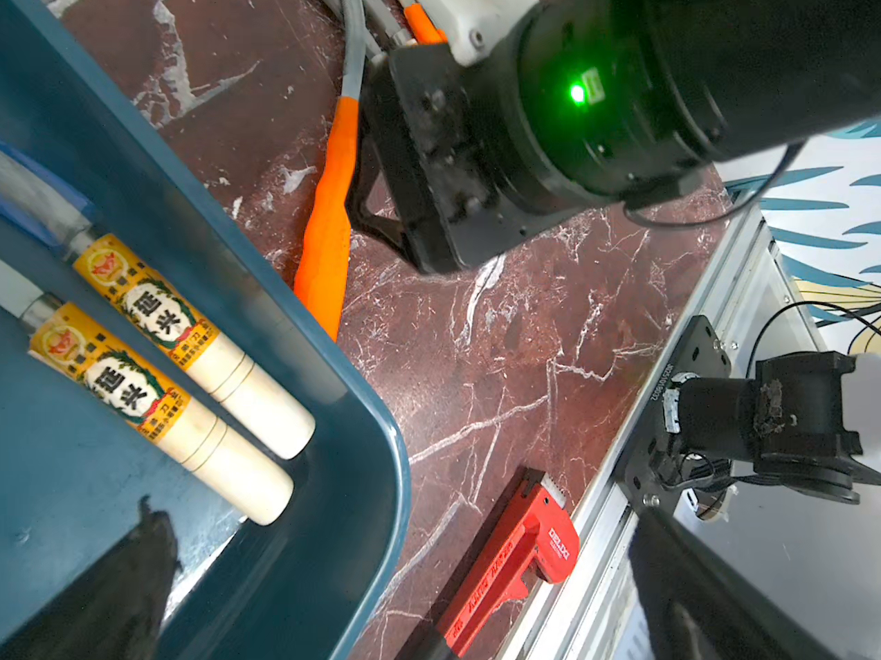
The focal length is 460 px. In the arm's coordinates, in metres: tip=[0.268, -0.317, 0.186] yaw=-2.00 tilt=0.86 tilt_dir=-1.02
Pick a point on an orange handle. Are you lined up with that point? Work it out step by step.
Orange handle: pixel (325, 259)
Spot straight below the gripper: (238, 442)
Offset right in the image: about 0.044 m
Offset up in the image: about 0.087 m
Image right, in the arm's axes = (cos(yaw), sin(yaw)) = (cos(-2.00), sin(-2.00)) = (-0.416, -0.909)
Image up, in the arm's axes = (-sin(yaw), cos(yaw)) = (0.909, -0.416)
Move = offset right * image right + offset up * image up = 0.044 * (-0.416, -0.909) + 0.087 * (0.909, -0.416) = (0.061, -0.076) m
Target = tip + move = (0.268, -0.317) + (0.061, -0.076) = (0.329, -0.393) m
Distance to move = sqrt(0.061^2 + (-0.076)^2) = 0.097 m
Lined up (within 0.02 m)? 0.097 >= 0.02, so no
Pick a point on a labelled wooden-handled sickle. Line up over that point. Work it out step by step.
Labelled wooden-handled sickle: pixel (71, 342)
Spot straight below the gripper: (238, 442)
Offset right in the image: about -0.067 m
Offset up in the image: about 0.041 m
Image right, in the arm's axes = (cos(yaw), sin(yaw)) = (cos(-2.00), sin(-2.00)) = (-0.416, -0.909)
Image up, in the arm's axes = (-sin(yaw), cos(yaw)) = (0.909, -0.416)
Move = offset right * image right + offset up * image up = -0.067 * (-0.416, -0.909) + 0.041 * (0.909, -0.416) = (0.065, 0.044) m
Target = tip + move = (0.268, -0.317) + (0.065, 0.044) = (0.333, -0.273) m
Distance to move = sqrt(0.065^2 + 0.044^2) = 0.078 m
Lined up before moving (within 0.02 m)? 0.078 >= 0.02, so no
